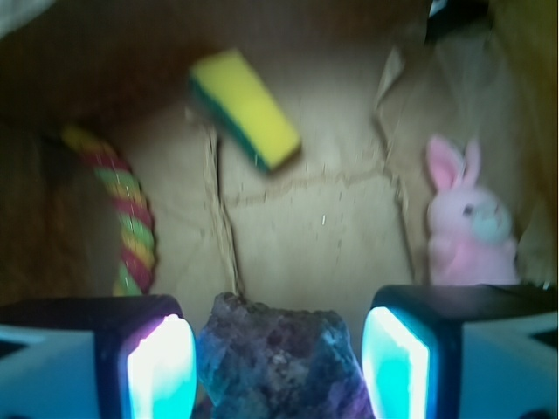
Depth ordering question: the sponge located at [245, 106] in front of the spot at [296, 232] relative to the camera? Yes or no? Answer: yes
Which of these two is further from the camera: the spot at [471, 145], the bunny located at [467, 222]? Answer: The spot at [471, 145] is farther.
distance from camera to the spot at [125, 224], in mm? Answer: Its depth is about 166 millimetres.
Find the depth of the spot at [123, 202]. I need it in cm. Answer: About 16.8 centimetres.
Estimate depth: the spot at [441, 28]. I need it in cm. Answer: I'd estimate 16.3 centimetres.
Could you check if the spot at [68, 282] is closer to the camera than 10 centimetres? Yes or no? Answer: no
